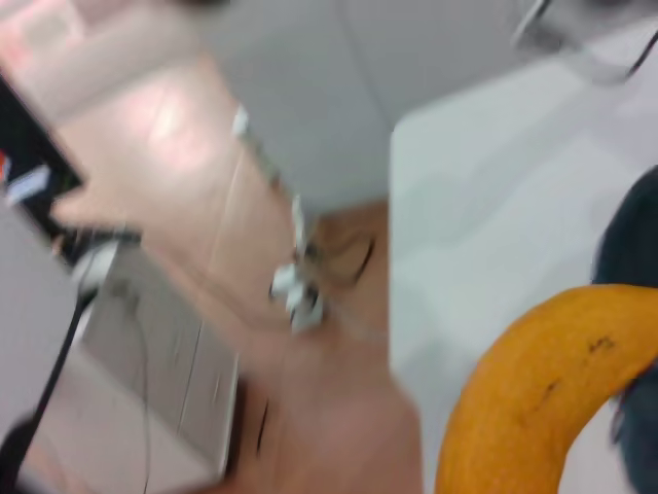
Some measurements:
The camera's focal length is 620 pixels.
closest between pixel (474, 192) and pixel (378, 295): Pixel (474, 192)
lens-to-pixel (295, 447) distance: 150.2 centimetres
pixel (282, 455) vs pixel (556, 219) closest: Pixel (556, 219)
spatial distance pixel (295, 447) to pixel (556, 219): 111.1 centimetres
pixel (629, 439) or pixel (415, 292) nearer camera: Pixel (629, 439)
